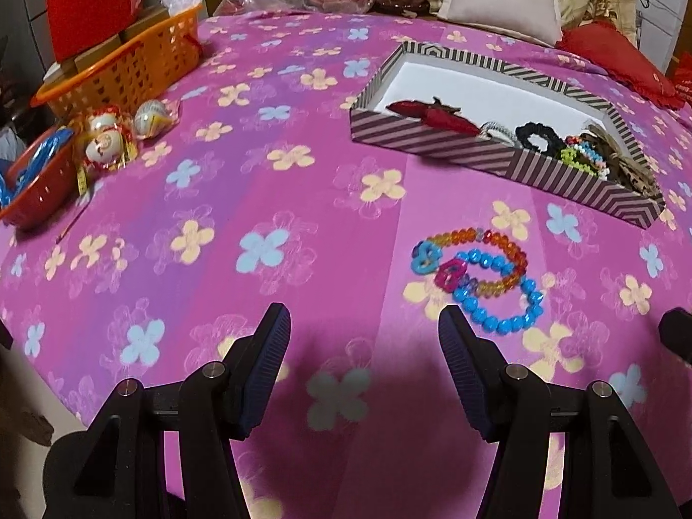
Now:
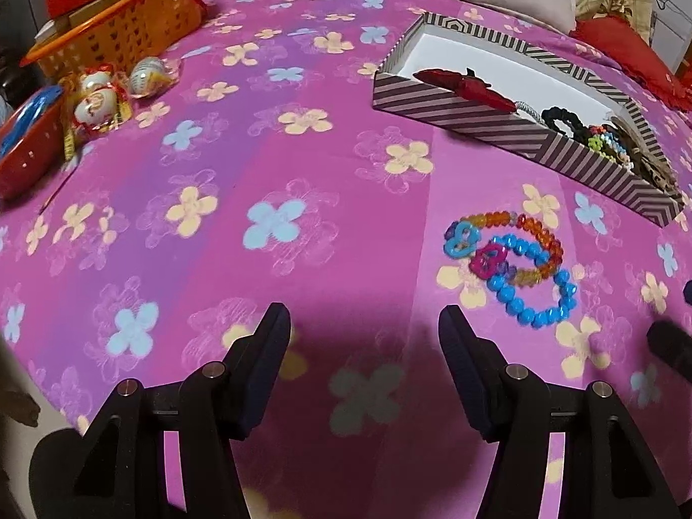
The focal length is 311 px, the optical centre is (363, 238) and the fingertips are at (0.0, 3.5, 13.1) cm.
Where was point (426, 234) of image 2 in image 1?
[395, 254]
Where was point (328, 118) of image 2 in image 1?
[311, 153]
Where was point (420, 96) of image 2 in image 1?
[392, 127]
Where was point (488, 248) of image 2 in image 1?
[450, 263]
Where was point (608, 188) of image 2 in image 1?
[582, 196]
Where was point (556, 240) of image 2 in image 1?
[522, 252]
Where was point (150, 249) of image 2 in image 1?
[157, 275]
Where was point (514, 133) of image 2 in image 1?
[482, 153]
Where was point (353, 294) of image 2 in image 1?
[328, 310]
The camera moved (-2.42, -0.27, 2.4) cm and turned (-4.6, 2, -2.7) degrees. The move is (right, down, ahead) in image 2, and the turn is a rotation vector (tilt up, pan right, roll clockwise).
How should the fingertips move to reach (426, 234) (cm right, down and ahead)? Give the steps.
Same point in image 1: (395, 254)
Lens distortion: small
Corrected for the turn = (395, 254) rotated by (4.6, -2, 2.7) degrees = (384, 230)
Disparity in x = 384 - 426 = -42 px
Pixels from centre = 384 - 363 = 21 px
Depth = (focal length × move right - pixels from centre × move ahead) / disparity = (311 × (-2.42) - 21 × 2.4) / (-42) = (-752.62 - 50.4) / (-42) = -803.02 / (-42) = 19.1 cm
Right of the camera = (x - centre x) × depth / focal length = (426 - 363) × 19.1 / 311 = 3.9 cm
Down from the camera = (y - centre y) × depth / focal length = (234 - 238) × 19.1 / 311 = -0.2 cm
From the fingertips = (right, down, depth) - fingertips = (3.9, -0.2, 19.1) - (0.0, 3.5, 13.1) = (3.9, -3.7, 6.0) cm
Between the fingers? no
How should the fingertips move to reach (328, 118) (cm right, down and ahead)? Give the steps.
Same point in image 1: (311, 153)
Lens distortion: small
Corrected for the turn = (311, 153) rotated by (4.6, -2, 2.7) degrees = (303, 122)
Disparity in x = 303 - 328 = -25 px
Pixels from centre = 303 - 363 = -60 px
Depth = (focal length × move right - pixels from centre × move ahead) / disparity = (311 × (-2.42) - (-60) × 2.4) / (-25) = (-752.62 - (-144)) / (-25) = -608.62 / (-25) = 24.3 cm
Right of the camera ≈ -2.9 cm
Down from the camera ≈ -10.0 cm
From the fingertips = (right, down, depth) - fingertips = (-2.9, -10.0, 24.3) - (0.0, 3.5, 13.1) = (-2.9, -13.5, 11.2) cm
Between the fingers? no
